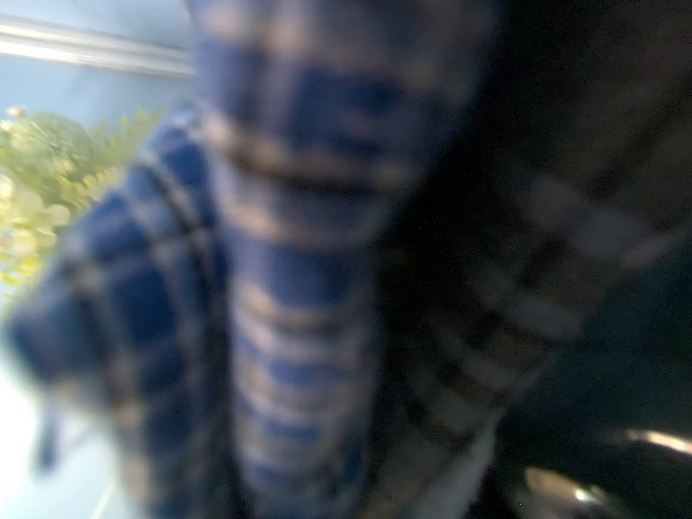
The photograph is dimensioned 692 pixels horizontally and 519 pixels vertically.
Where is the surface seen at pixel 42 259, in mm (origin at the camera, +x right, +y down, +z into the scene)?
(-323, 0, 320)

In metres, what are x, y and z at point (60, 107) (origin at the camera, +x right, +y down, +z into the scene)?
(-0.407, -0.202, 0.424)

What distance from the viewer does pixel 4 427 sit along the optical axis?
40.8cm

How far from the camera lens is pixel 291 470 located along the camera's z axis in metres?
0.049

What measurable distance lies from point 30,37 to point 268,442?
0.607 metres

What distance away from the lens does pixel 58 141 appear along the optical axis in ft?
1.039

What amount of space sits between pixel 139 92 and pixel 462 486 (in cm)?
58.8

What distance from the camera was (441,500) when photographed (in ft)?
0.203

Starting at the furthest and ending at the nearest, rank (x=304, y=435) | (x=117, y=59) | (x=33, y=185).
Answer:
(x=117, y=59), (x=33, y=185), (x=304, y=435)

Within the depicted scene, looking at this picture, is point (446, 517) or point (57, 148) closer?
point (446, 517)

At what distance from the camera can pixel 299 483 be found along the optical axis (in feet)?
0.167

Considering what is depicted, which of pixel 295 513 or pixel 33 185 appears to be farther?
pixel 33 185

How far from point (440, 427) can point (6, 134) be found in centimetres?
47.3

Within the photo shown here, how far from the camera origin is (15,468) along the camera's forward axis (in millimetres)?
416

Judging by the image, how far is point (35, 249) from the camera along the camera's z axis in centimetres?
31.4

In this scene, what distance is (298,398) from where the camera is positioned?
0.044 m

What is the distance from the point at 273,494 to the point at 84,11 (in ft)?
1.761

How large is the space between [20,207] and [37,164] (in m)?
0.044

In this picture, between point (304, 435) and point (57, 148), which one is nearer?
point (304, 435)

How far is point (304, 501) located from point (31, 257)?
0.426 m

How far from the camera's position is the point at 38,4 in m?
0.350

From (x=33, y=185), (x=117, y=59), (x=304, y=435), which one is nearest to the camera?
(x=304, y=435)

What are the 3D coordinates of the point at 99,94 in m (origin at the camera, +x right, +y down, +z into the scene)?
(-0.363, -0.226, 0.439)
